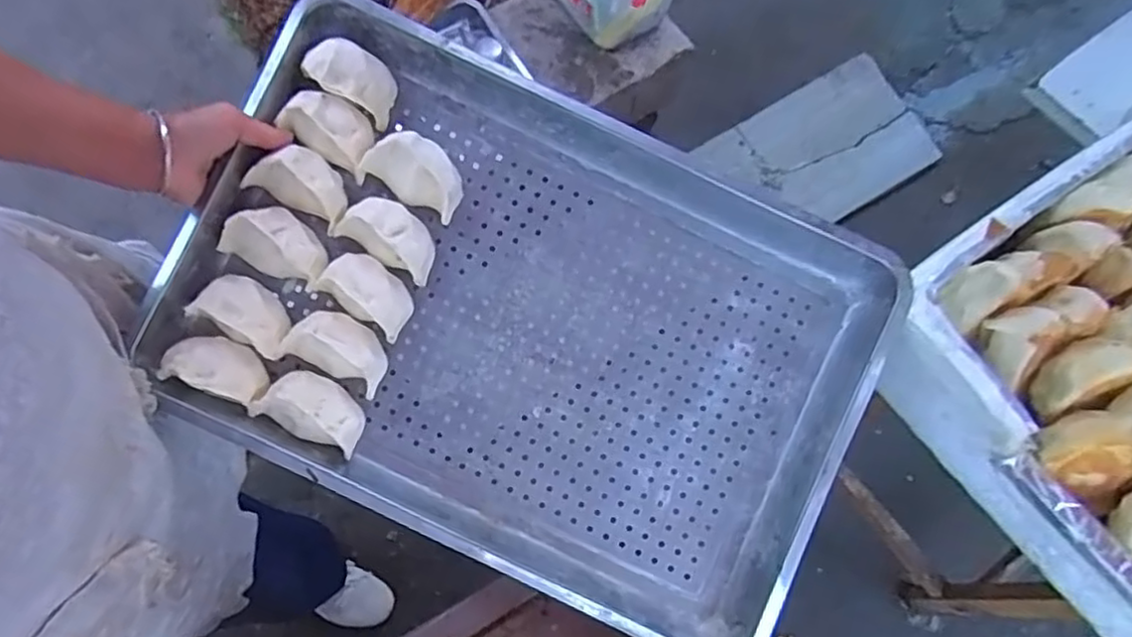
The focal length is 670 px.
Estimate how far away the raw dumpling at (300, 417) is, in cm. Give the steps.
Opposite edges: (268, 386), (362, 433)
Physical size ≈ 9.2 cm
Size in the image = sqrt((362 - 268)^2 + (433 - 386)^2) = 105 px
Depth = focal length * physical size / size in the image = 670 * 9.2 / 105 = 58.7 cm
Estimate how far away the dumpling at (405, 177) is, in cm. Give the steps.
Opposite edges: (366, 152), (461, 202)
Physical size ≈ 9.6 cm
Size in the image = sqrt((461 - 366)^2 + (202 - 152)^2) = 107 px
Depth = focal length * physical size / size in the image = 670 * 9.6 / 107 = 60.1 cm
